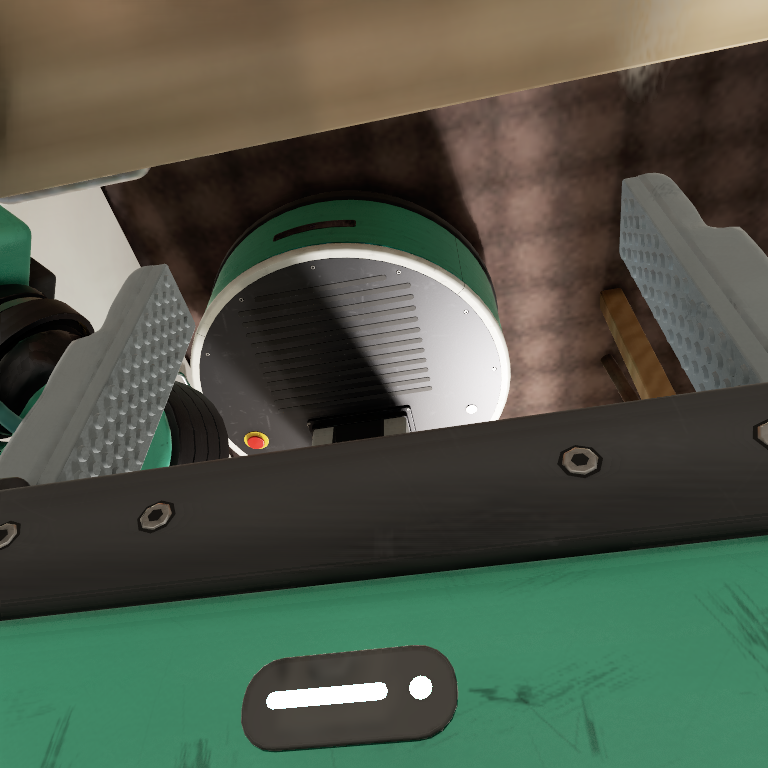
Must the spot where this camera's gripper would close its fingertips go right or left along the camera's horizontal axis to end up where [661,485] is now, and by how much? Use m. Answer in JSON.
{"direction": "right", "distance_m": 0.027}

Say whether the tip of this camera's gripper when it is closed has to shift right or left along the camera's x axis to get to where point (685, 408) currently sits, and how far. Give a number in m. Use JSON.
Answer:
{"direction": "right", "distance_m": 0.033}

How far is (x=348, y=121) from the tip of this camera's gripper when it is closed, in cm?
21.2

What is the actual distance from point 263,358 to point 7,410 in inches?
34.92

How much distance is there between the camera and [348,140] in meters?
1.146

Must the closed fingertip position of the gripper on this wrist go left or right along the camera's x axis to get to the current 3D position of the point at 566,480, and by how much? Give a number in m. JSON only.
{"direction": "right", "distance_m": 0.018}

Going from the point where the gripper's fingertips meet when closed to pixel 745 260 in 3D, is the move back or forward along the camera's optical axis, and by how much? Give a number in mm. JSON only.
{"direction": "back", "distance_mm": 47}

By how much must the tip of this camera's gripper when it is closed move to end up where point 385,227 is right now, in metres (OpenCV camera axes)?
(0.001, -0.224, 0.892)

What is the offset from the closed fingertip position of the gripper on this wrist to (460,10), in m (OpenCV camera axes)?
(0.035, -0.147, 0.148)

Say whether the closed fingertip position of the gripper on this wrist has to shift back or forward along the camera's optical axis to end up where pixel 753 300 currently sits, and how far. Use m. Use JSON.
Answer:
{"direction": "back", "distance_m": 0.056}

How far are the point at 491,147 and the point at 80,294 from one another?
74.1cm

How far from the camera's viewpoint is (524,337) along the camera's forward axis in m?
1.427

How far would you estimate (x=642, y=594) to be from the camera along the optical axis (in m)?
0.058

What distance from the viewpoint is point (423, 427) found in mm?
1230

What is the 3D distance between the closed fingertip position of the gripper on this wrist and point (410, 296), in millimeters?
885

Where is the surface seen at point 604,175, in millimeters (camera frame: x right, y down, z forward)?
(405, -383, 1187)

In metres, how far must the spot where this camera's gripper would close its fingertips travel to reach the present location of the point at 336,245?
0.852

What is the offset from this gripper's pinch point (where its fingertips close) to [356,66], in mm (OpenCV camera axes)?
(-16, -129, 164)

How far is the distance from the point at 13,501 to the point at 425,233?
41.24 inches

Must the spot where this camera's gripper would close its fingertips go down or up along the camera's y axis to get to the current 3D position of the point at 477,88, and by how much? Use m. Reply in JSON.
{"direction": "up", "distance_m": 0.121}
